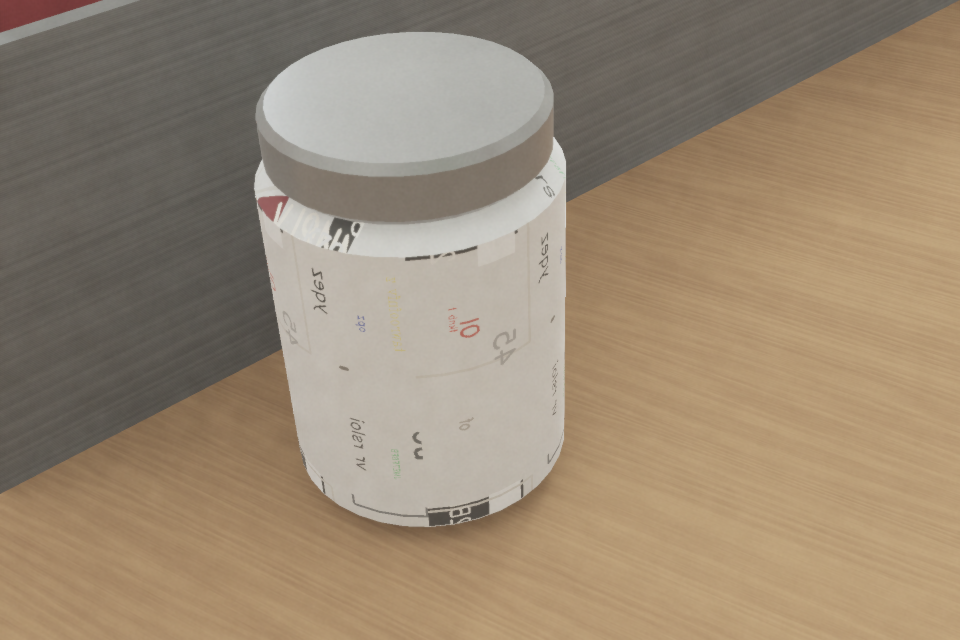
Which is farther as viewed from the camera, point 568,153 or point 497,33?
point 568,153

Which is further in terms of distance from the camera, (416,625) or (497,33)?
(497,33)

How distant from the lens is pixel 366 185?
0.251 meters

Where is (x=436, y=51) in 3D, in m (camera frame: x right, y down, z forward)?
(-0.010, -0.064, 0.290)

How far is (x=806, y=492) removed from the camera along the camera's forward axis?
0.321 meters

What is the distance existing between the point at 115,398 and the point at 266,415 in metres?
0.042

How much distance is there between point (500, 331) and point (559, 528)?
65 millimetres

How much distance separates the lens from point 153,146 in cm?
31.4

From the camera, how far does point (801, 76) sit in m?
0.503

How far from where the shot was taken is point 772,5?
0.467 m

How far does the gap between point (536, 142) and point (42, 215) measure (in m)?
0.127

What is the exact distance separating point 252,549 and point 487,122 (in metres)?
0.128

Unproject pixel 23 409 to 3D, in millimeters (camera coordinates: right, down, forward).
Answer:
(-122, 24, 324)

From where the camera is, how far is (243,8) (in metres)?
0.313

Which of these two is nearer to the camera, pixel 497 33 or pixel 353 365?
pixel 353 365

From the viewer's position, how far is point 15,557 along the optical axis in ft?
1.027

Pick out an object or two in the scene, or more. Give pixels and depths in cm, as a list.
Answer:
- jar (418, 271): 26.0 cm

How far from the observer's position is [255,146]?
0.335 metres
